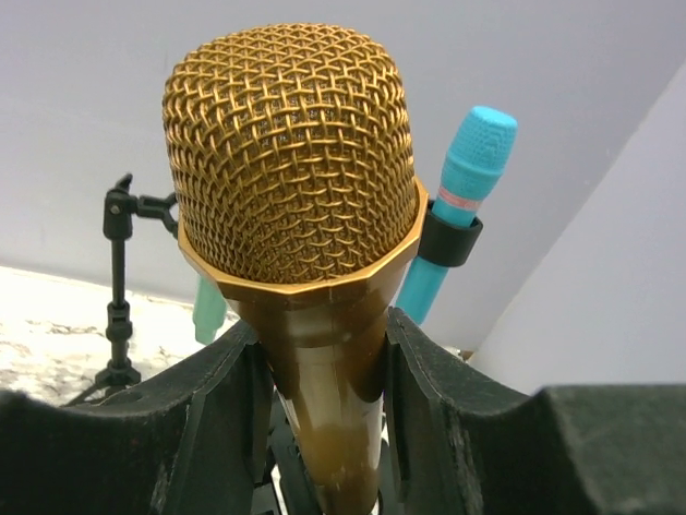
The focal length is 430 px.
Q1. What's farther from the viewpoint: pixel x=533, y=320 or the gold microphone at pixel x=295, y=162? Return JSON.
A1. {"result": "pixel x=533, y=320"}

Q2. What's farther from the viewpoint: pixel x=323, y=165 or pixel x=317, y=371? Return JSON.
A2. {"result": "pixel x=317, y=371"}

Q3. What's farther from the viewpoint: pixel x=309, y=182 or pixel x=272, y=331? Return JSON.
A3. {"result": "pixel x=272, y=331"}

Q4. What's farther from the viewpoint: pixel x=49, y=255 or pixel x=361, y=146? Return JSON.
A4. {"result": "pixel x=49, y=255"}

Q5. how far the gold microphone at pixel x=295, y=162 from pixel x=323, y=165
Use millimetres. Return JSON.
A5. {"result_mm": 5}

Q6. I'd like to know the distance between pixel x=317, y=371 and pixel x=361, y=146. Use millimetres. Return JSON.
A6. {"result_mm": 58}

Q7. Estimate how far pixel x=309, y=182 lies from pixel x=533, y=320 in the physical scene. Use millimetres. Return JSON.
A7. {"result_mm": 626}

